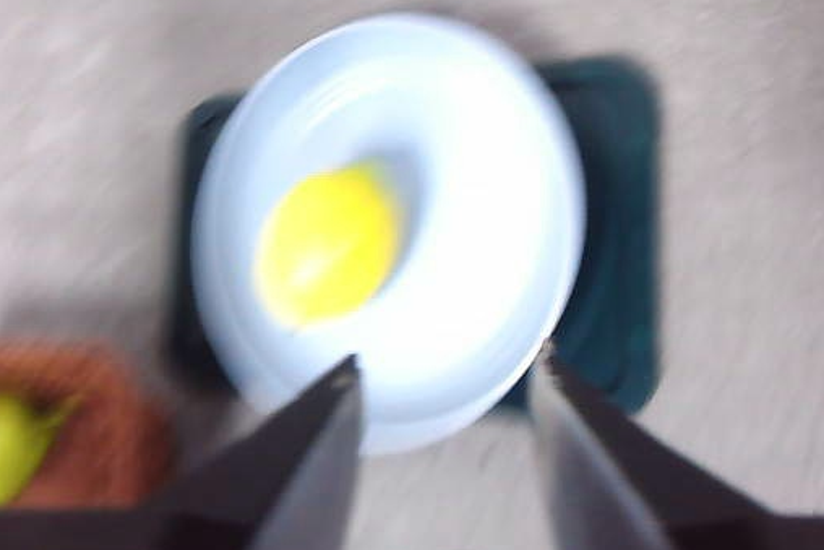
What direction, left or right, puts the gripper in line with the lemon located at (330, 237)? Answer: left
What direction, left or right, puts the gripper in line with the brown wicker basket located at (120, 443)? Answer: left
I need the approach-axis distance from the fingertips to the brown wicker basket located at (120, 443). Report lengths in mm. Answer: roughly 176 millimetres
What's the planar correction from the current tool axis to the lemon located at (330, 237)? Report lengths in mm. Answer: 50 millimetres left; 41 millimetres down
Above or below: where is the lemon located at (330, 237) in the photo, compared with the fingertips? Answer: above
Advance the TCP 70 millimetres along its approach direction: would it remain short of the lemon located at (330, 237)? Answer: yes
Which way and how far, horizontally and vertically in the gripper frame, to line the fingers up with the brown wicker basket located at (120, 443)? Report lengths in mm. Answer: 151 millimetres left; 141 millimetres down
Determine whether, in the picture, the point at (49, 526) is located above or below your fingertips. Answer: below
